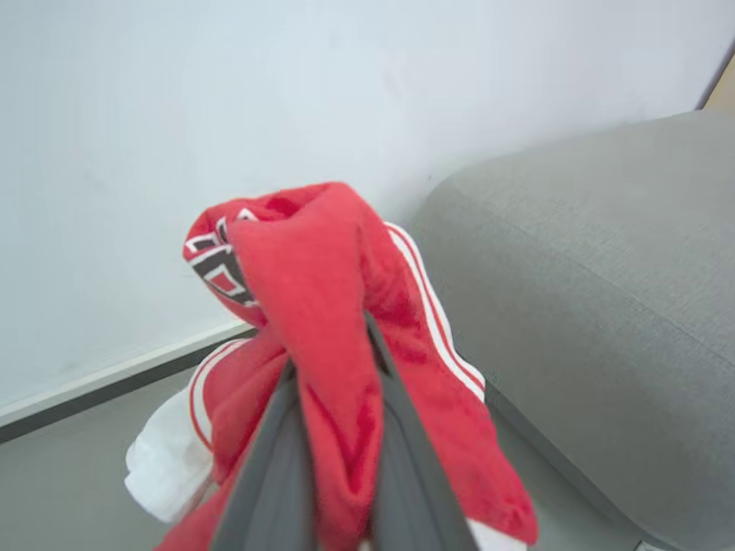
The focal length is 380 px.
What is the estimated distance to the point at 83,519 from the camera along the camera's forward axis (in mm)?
444

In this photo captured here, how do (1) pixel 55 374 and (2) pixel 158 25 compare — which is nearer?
(2) pixel 158 25

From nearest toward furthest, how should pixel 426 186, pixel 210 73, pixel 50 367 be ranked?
pixel 210 73, pixel 50 367, pixel 426 186

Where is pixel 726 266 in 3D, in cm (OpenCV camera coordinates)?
(39.1, -0.9, 43.0)

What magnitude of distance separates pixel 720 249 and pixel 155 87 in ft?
2.179

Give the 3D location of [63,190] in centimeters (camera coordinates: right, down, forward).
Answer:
(-34.5, -9.9, 39.1)

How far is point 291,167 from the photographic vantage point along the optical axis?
56.2cm

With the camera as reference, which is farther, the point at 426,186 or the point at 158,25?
the point at 426,186

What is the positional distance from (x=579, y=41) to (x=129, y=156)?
2.836 feet

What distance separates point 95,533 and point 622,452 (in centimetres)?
66.6

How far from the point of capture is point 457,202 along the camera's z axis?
1.878 ft

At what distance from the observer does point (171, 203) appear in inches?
18.75

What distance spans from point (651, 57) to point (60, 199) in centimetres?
131.7

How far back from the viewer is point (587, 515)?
1.801 ft

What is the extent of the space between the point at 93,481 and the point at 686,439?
2.399 ft

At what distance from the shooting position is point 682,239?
462mm

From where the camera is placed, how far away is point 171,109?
0.419 metres

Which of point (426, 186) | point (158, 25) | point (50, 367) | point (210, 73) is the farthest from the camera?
point (426, 186)

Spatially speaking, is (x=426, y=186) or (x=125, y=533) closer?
(x=125, y=533)

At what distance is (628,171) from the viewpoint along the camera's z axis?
0.574 m

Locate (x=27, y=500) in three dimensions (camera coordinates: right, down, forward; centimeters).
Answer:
(-47.4, 31.5, 44.7)

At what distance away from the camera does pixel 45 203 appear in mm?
387

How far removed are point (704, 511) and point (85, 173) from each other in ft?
2.496
